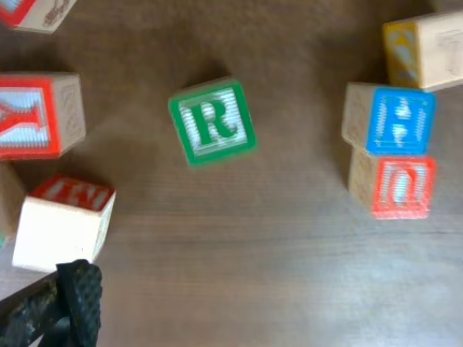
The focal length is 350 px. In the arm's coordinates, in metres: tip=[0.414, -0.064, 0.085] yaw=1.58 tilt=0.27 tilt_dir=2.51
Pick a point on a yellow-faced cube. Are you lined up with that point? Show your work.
Yellow-faced cube: at (434, 42)
Going straight down, the gripper lands at: (242, 176)
Gap right in the picture ≈ 0.080 m
Gap up in the picture ≈ 0.067 m
Picture right, in the arm's axes = (cos(yaw), sin(yaw)) = (cos(1.58), sin(1.58)) = (-0.009, 1.000)
Picture up, in the arm's axes = (-sin(yaw), cos(yaw)) = (-1.000, -0.009)
Move = gap right × picture right + gap up × picture up = 0.080 × (-0.009, 1.000) + 0.067 × (-1.000, -0.009) = (-0.068, 0.079) m
Goal = tip + move = (0.414, -0.064) + (-0.068, 0.079) = (0.346, 0.015) m
Length of the move = √((-0.068)² + 0.079²) = 0.104 m
Lined up (within 0.02 m)? 0.104 ≥ 0.02, so no
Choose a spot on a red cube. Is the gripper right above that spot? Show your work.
Red cube: at (25, 106)
Going straight down, the gripper lands at: (242, 176)
Gap right in the picture ≈ -0.085 m
Gap up in the picture ≈ 0.041 m
Picture right, in the arm's axes = (cos(yaw), sin(yaw)) = (cos(1.58), sin(1.58)) = (-0.009, 1.000)
Picture up, in the arm's axes = (-sin(yaw), cos(yaw)) = (-1.000, -0.009)
Move = gap right × picture right + gap up × picture up = -0.085 × (-0.009, 1.000) + 0.041 × (-1.000, -0.009) = (-0.040, -0.085) m
Goal = tip + move = (0.414, -0.064) + (-0.040, -0.085) = (0.374, -0.149) m
Length of the move = √((-0.040)² + (-0.085)²) = 0.094 m
Lined up (within 0.02 m)? 0.094 ≥ 0.02, so no
